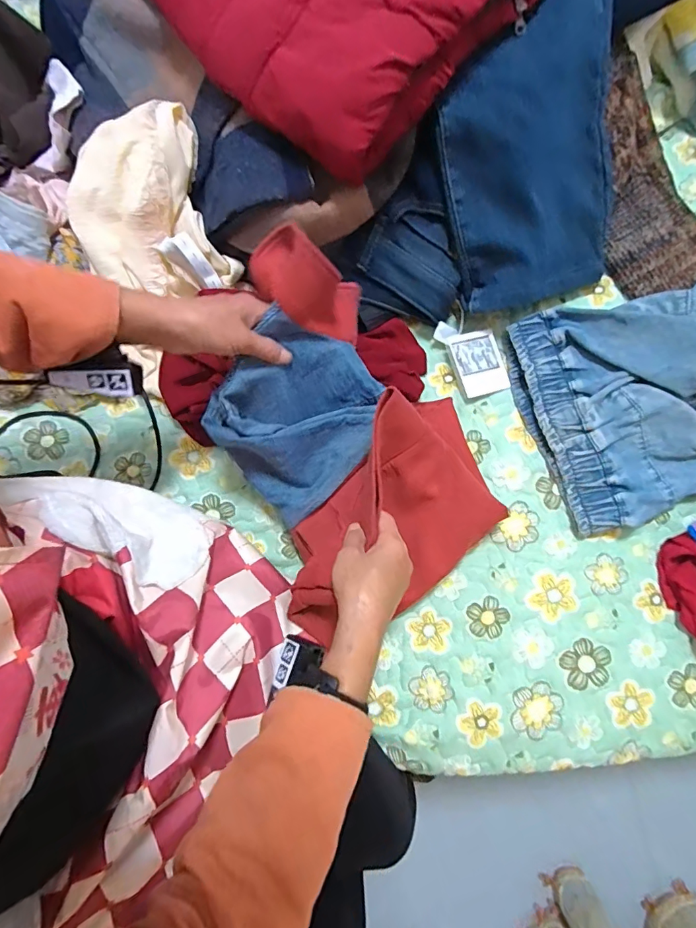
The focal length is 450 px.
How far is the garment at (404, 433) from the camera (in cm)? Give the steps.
Endpoints: (251, 255), (424, 597)
Real span ≈ 38.1 cm
Span in pixels = √((424 - 251)² + (597 - 255)²) = 383 px
Depth = focal length × real span / span in pixels = 450 × 38.1 / 383 = 44.8 cm
